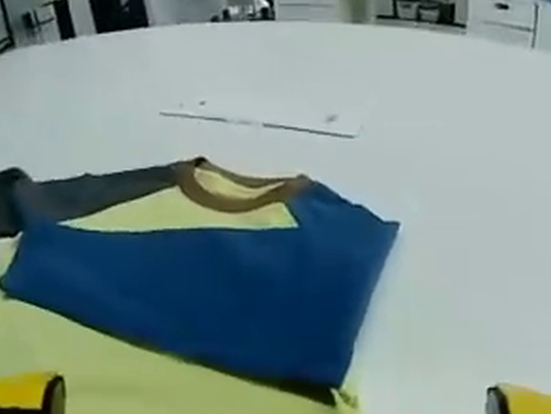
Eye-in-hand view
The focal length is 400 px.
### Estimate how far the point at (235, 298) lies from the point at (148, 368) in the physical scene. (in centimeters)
7.9

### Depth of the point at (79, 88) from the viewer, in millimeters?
748

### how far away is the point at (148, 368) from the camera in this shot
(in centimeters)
23.6

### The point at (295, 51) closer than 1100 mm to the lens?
Yep.

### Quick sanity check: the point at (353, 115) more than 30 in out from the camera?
Nope.

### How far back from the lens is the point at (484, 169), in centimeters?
38.7

